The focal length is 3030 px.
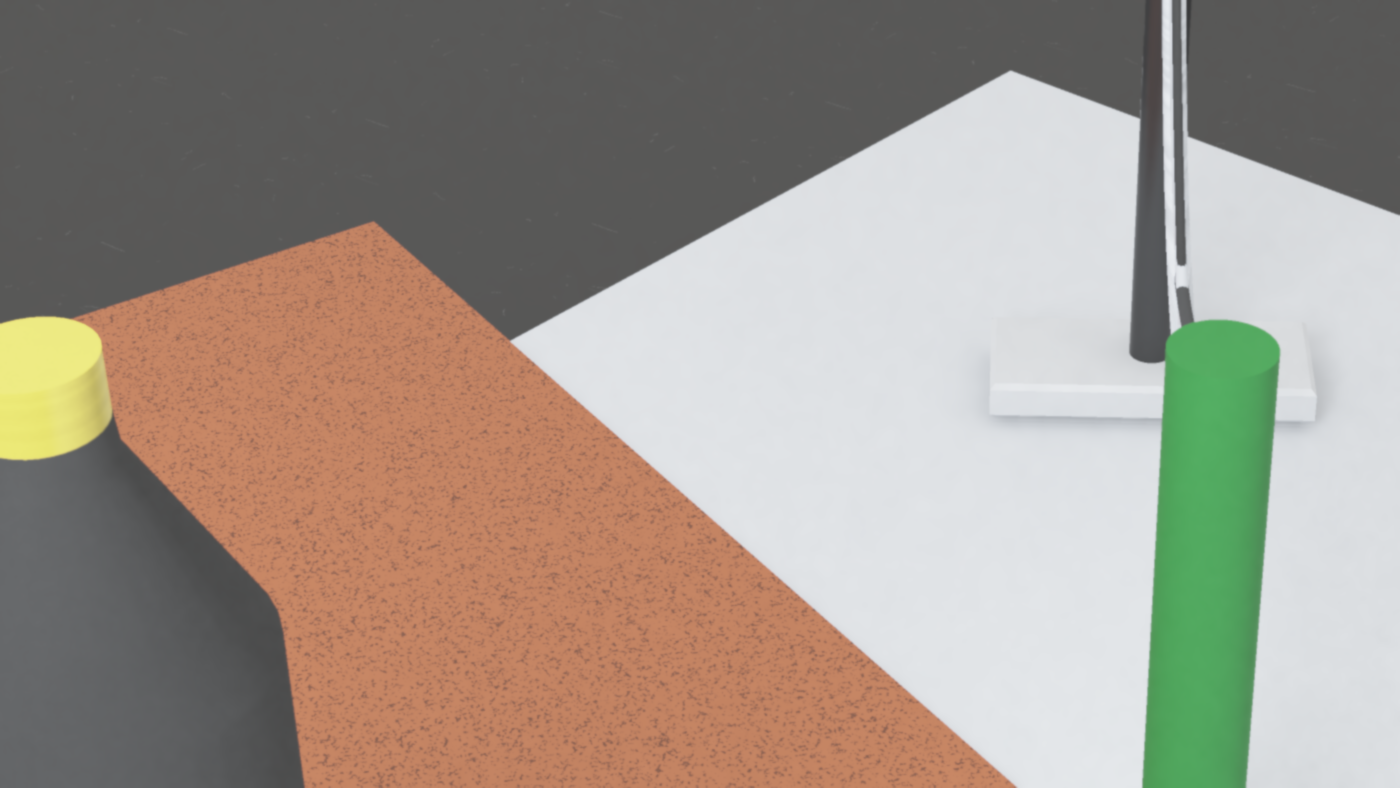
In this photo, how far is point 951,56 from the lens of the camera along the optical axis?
2789 millimetres

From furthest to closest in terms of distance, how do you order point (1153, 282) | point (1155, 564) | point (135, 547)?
point (1153, 282), point (1155, 564), point (135, 547)

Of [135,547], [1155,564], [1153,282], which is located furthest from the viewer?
[1153,282]

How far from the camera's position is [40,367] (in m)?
0.621

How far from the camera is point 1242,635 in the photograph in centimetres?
83.2

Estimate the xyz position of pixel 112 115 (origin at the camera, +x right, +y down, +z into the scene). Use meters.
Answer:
(-0.533, -0.253, 2.750)

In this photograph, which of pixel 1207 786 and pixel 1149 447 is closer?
pixel 1207 786

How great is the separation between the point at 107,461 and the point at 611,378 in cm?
57.2

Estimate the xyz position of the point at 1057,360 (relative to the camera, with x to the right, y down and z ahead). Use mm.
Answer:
(137, -13, 1165)

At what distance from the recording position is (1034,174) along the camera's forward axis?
132.5 centimetres

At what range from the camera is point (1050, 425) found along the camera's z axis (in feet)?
3.795

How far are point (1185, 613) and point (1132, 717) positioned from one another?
18.5 centimetres

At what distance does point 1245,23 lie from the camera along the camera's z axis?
9.268ft

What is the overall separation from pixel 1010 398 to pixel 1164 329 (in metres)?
0.064

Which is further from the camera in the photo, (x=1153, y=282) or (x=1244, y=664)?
(x=1153, y=282)

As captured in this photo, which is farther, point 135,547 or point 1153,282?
point 1153,282

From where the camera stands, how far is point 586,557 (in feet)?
3.583

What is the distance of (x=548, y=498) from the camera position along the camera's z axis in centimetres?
112.5

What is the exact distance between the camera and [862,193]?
1316 millimetres

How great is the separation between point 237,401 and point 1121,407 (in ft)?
1.128

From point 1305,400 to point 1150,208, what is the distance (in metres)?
0.095

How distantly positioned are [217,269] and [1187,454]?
1.789 meters

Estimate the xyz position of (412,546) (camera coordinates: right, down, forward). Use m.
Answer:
(-0.105, 0.055, 1.102)
